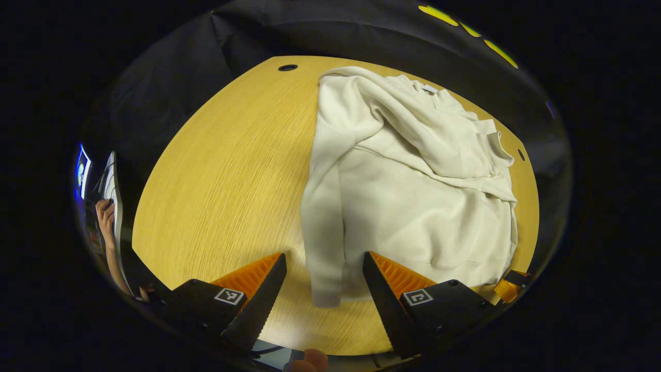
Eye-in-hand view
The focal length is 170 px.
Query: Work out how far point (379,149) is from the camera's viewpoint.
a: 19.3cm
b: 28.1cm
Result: a: 19.3cm
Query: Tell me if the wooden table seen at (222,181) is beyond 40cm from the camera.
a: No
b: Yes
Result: a: No
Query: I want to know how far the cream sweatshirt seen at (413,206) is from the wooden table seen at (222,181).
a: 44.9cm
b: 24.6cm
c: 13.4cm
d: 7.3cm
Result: b: 24.6cm
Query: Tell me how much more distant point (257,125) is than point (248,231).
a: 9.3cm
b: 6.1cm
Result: b: 6.1cm
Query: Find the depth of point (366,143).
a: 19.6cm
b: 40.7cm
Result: a: 19.6cm
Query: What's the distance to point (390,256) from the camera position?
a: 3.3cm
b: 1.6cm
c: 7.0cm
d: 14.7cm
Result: d: 14.7cm
